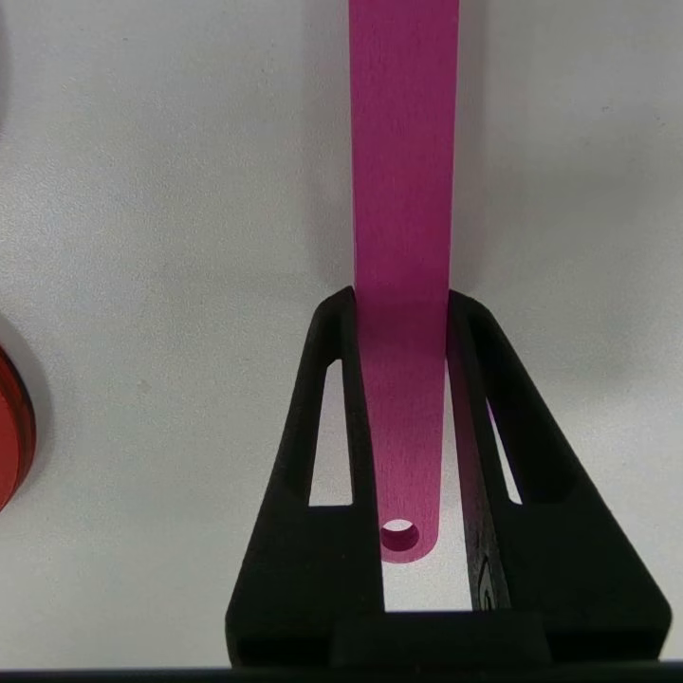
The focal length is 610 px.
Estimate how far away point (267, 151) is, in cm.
11.7
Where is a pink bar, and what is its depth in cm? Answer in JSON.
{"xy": [402, 170], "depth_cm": 10.2}
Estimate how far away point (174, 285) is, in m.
0.129
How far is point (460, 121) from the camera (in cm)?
11.4
